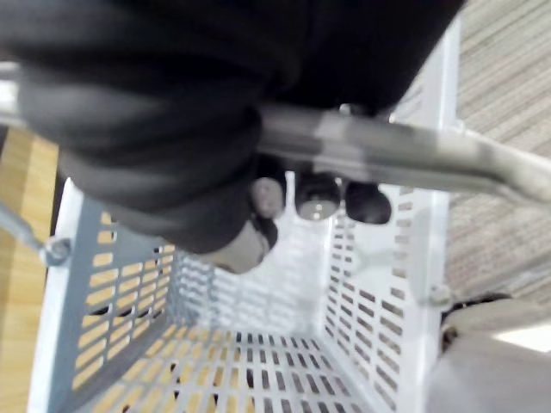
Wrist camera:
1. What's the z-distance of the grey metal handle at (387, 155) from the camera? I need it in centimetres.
7.2 centimetres
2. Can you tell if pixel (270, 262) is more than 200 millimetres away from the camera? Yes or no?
yes
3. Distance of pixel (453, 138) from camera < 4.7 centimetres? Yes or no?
no
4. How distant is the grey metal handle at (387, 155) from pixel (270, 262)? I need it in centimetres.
29.8 centimetres
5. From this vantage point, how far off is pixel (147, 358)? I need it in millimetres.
246 millimetres
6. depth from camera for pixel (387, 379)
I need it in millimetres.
198 millimetres
